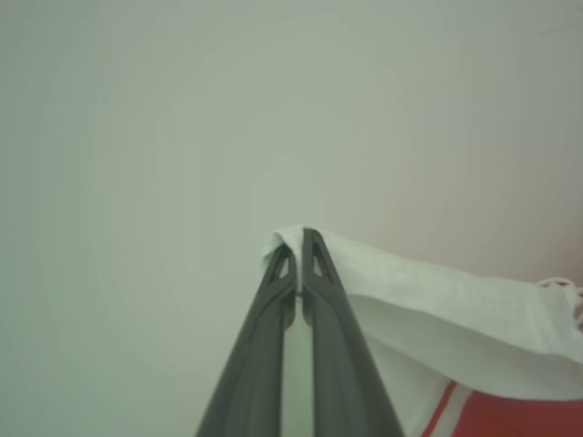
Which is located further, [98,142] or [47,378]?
[98,142]

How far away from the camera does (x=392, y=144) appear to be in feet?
1.132

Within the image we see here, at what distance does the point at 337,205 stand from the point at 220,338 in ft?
0.569

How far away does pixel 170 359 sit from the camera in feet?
0.785

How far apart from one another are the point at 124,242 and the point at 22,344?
0.117 metres

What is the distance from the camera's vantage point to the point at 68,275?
9.90 inches

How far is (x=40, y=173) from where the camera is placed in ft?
0.858

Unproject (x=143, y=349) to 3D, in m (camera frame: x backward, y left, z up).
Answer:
(-0.240, 0.124, -0.110)

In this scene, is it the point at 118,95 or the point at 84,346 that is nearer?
the point at 84,346

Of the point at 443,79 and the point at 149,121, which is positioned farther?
the point at 443,79

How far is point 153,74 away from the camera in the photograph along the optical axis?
0.278 m

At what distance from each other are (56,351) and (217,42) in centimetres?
30.7

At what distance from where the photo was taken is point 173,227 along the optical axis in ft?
0.875

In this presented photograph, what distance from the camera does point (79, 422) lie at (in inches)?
8.35

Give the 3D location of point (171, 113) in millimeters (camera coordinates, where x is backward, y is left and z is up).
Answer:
(-276, 111, 97)

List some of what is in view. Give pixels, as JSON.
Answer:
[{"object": "garment", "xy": [452, 328]}, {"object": "white panel", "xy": [392, 285]}]

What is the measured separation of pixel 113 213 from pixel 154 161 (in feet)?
0.197

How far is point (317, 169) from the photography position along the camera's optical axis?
30.1 centimetres
